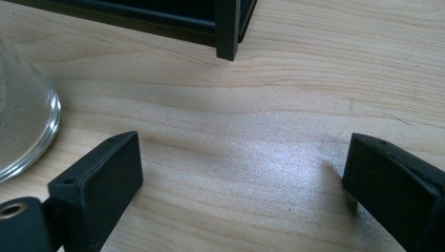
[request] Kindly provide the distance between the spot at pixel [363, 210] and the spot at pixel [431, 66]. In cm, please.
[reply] Approx. 12.7 centimeters.
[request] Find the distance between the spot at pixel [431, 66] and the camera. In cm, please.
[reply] Approx. 17.0 centimeters.
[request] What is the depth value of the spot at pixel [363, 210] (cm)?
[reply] Approx. 13.0 centimeters.
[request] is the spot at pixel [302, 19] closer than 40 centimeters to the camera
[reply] Yes.
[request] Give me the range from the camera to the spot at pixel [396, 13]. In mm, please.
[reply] Approx. 195 millimeters.
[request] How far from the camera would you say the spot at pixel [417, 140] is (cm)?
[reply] Approx. 14.6 centimeters.
